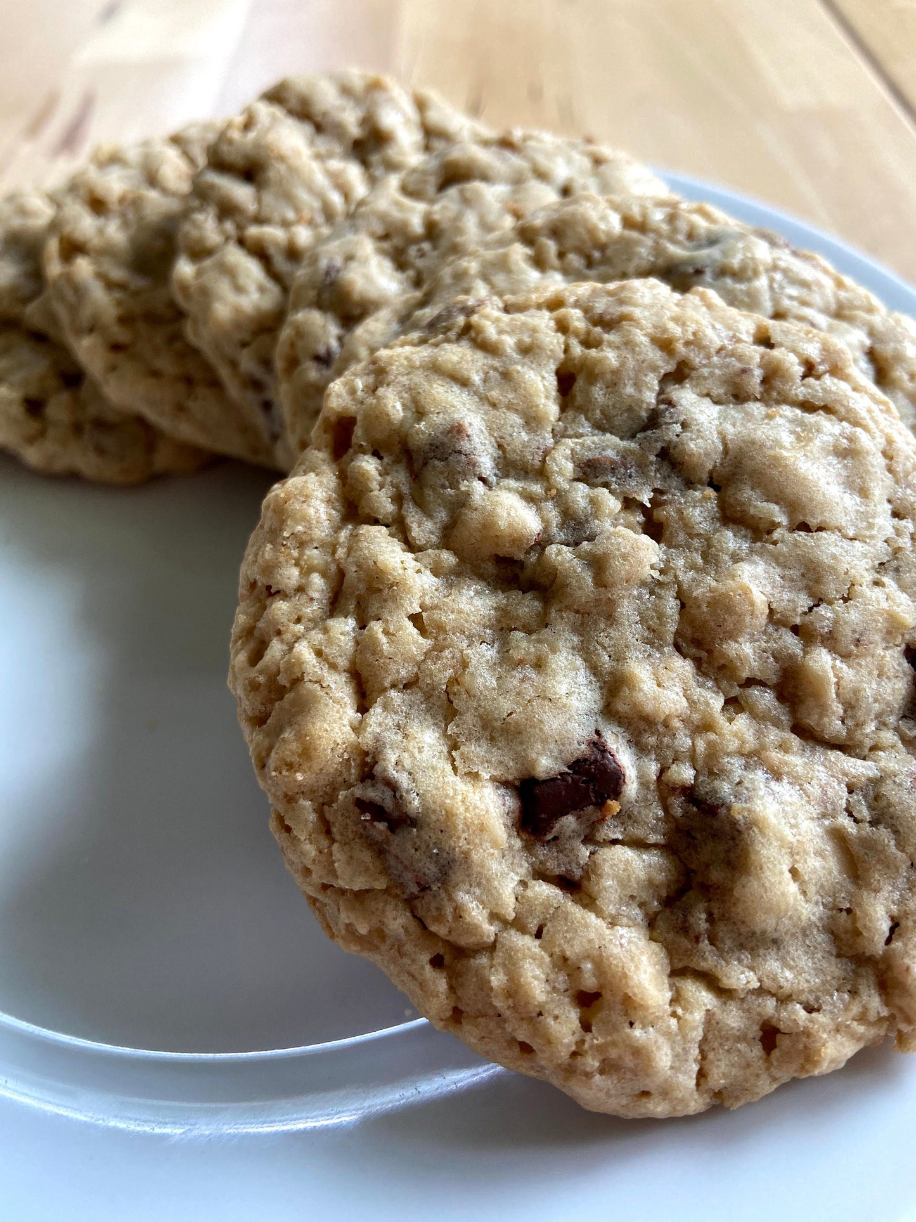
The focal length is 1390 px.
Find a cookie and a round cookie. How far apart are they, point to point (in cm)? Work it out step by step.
Cookie: pixel (287, 212), depth ≈ 20.9 cm
Round cookie: pixel (419, 242), depth ≈ 20.2 cm
Difference in the image plane ≈ 2.1 cm
Depth difference = 20.9 − 20.2 = 0.7 cm
Straight-line distance = √(difference in the image plane² + depth difference²) = √(2.1² + 0.7²) = 2.2 cm
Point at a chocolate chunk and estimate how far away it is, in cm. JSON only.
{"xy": [572, 789], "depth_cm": 15.7}
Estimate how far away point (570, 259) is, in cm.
19.0
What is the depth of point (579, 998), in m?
0.15
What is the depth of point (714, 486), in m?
0.17
